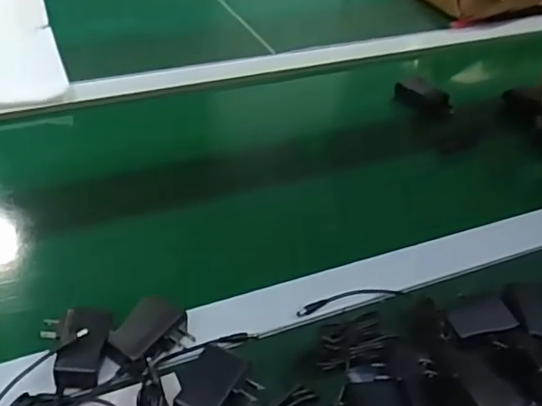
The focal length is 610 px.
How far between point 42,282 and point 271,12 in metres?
1.07

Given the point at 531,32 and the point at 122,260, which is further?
the point at 531,32

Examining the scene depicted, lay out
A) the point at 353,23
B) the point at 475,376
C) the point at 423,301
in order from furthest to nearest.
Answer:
1. the point at 353,23
2. the point at 423,301
3. the point at 475,376

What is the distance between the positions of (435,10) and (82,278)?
2.908 feet

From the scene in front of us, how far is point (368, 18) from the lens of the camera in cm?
142.0

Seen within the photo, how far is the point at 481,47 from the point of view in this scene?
1291 millimetres

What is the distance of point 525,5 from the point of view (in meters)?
1.25

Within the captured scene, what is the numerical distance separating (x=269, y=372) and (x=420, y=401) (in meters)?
0.14

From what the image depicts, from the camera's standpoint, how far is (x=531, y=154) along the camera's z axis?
95.2 cm

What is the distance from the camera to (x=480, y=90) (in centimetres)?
134.5

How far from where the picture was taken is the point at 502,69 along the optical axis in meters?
1.37

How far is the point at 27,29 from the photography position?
0.95 metres

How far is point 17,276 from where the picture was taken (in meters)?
0.79

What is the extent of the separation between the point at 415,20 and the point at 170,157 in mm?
736

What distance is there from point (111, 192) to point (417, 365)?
468 mm

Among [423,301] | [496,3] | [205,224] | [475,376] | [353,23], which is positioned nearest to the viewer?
[475,376]

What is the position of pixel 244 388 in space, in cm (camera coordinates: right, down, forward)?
(-2.4, 15.8, 52.0)

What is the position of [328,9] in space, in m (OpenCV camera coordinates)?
(0.136, -0.471, 1.505)

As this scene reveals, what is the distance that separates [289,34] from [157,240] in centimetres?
94.7

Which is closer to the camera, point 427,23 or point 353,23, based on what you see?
point 427,23

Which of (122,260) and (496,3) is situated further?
(496,3)

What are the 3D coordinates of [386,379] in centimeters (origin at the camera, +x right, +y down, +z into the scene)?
(9.9, 15.4, 54.3)

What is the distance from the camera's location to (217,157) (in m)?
0.80
